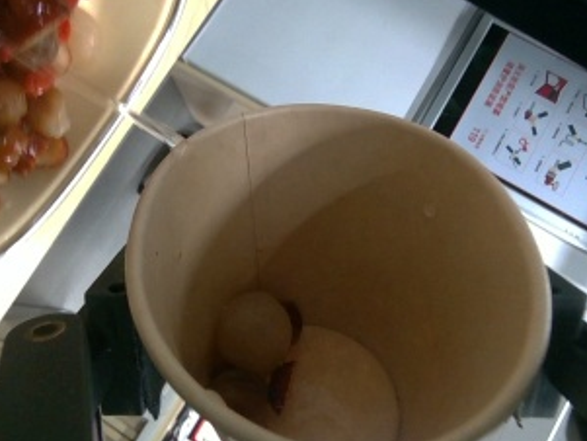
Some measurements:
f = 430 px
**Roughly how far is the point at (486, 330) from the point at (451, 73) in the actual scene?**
Around 1.61 m

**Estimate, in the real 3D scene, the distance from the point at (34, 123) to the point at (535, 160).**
Around 1.64 m

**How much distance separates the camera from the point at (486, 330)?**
Around 0.08 m

